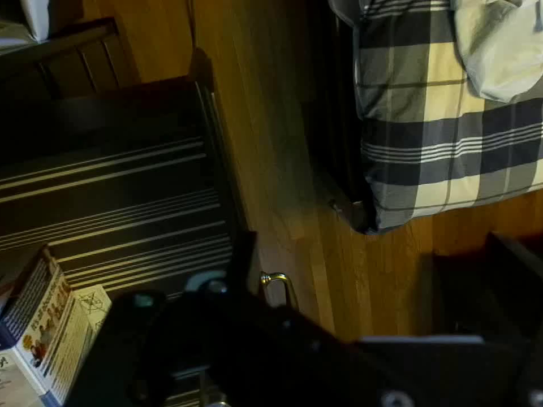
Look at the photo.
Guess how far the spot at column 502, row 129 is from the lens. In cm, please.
Approx. 97.4 cm
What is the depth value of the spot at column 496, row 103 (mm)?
Approx. 947 mm
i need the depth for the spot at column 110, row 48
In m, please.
Approx. 1.118 m
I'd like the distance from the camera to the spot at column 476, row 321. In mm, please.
Approx. 1607 mm
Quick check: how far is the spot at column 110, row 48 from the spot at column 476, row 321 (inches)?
Approx. 62.7 in
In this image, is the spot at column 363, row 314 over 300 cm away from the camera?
Nope
